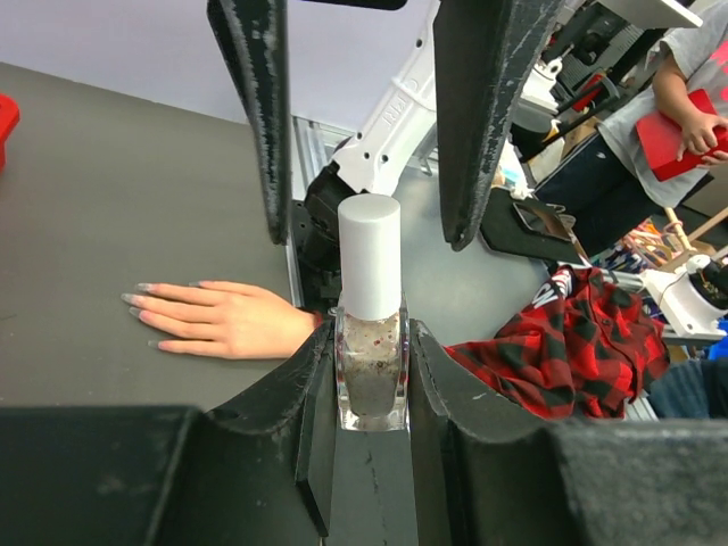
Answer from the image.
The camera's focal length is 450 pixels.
Quick one: the spot at (609, 263) or the spot at (88, 249), which is farther out from the camera? -> the spot at (609, 263)
Quick one: the spot at (425, 340) or the spot at (337, 461), which is farther out from the camera? -> the spot at (337, 461)
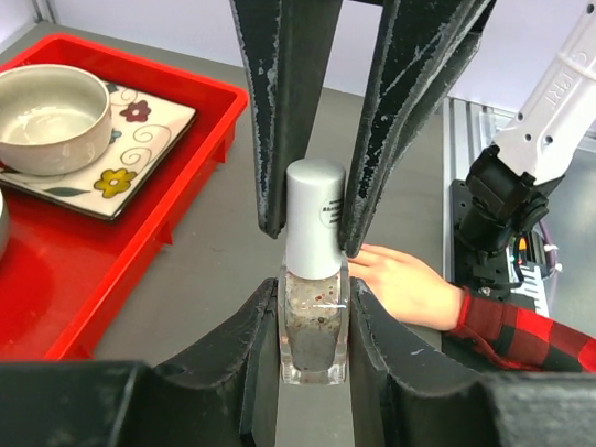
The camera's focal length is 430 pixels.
Quick one: the spot at (442, 47) or the spot at (30, 84), which is farther out from the camera? -> the spot at (30, 84)
Quick one: the spot at (440, 88) or the spot at (216, 95), which is farther out from the camera? -> the spot at (216, 95)
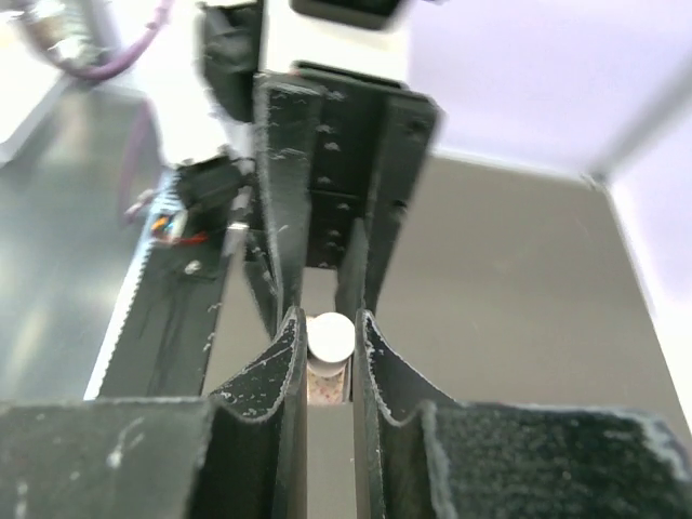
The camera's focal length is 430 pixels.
Quick one: the spot at (688, 235) or the spot at (79, 239), which is farther out from the camera? -> the spot at (688, 235)
Quick one: the spot at (70, 243) or the spot at (330, 484), which is farther out from the camera? -> the spot at (70, 243)
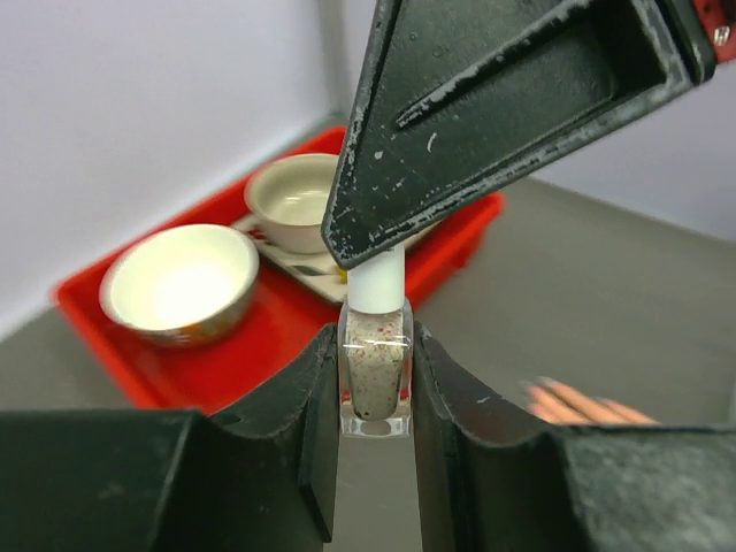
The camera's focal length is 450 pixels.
Quick one: the spot at (358, 154) or the spot at (554, 316), which is farther out from the camera? -> the spot at (554, 316)
Quick one: the spot at (625, 39) or the spot at (395, 508), which is farther out from the camera? -> the spot at (395, 508)
